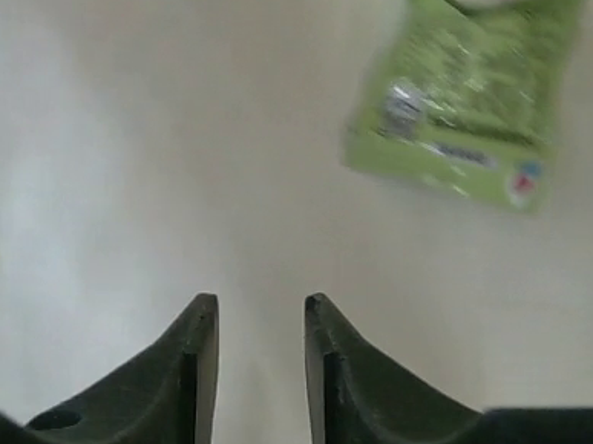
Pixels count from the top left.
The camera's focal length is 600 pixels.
### How far does the camera sit from the spot at 149,51? Reply in plain English.
9.8 inches.

### How far does the camera sit from the spot at 103,104? Reply in plain English.
9.6 inches.

### How far does the camera sit from the spot at 440,83? Reply in plain English.
11.7 inches.

### How far does the camera sit from the spot at 256,331? Reply in plain English.
10.8 inches.

### How far does the camera sit from the spot at 416,49? Reply in plain English.
11.5 inches.

### How far does the camera sit from the spot at 77,204? Reply in plain English.
9.6 inches.

### The spot at 492,104 is how far from the camera? Reply in plain English.
I'd estimate 11.6 inches.

